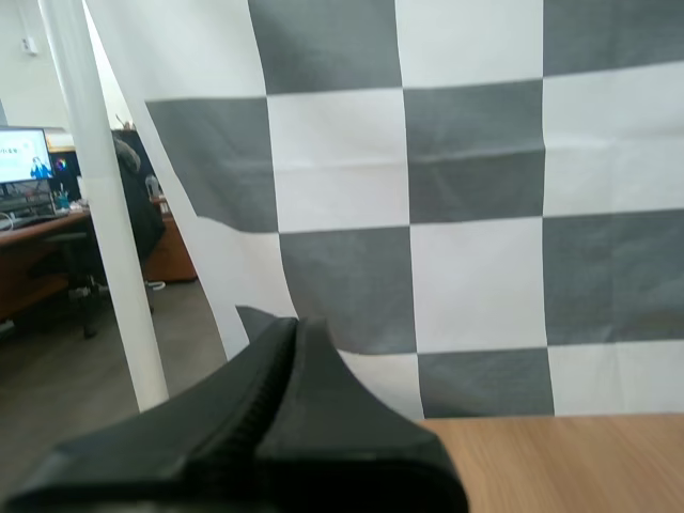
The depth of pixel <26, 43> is 3336 millimeters.
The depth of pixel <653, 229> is 465 millimeters.
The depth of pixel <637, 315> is 478 millimeters.
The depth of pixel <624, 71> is 436 millimeters.
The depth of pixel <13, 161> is 2773 millimeters.
